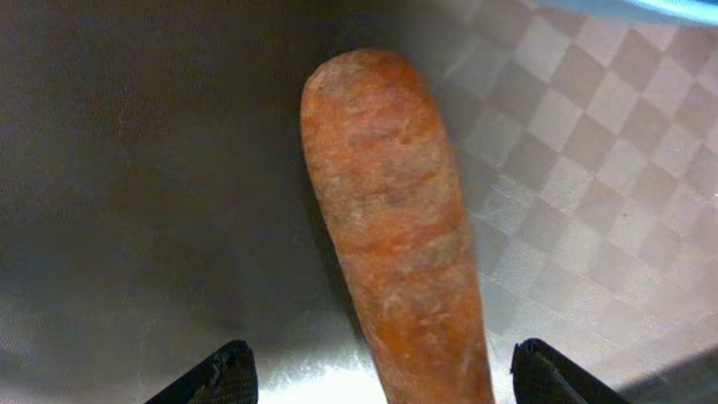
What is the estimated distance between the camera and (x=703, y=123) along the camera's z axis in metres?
0.115

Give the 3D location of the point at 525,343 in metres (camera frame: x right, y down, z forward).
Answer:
(0.034, 0.029, 0.088)

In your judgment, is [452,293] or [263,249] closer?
[452,293]

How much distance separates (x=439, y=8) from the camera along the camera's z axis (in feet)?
0.324

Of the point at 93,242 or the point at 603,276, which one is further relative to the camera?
the point at 603,276

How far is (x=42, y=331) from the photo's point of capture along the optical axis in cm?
9.6

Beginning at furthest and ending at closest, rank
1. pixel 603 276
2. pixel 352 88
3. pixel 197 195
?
1. pixel 603 276
2. pixel 197 195
3. pixel 352 88

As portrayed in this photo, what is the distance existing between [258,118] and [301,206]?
0.070ft

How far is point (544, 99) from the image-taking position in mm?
106

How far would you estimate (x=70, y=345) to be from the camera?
0.097 metres

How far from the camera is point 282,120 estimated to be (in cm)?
9.7

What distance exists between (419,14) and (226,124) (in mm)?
49

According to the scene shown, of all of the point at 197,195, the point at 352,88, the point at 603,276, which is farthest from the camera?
the point at 603,276

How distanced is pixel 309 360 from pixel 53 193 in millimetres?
66

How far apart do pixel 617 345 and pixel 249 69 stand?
0.123 meters

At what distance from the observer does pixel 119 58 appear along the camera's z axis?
0.090 m

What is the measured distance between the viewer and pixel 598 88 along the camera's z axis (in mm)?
108

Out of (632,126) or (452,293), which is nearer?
(452,293)

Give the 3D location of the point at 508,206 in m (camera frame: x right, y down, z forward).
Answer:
(0.038, 0.001, 0.109)

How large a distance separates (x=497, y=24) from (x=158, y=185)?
0.084 m

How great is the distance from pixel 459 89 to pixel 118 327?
9.4cm

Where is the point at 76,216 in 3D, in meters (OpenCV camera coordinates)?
(-0.058, 0.003, 0.093)

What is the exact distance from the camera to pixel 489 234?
10.9 cm
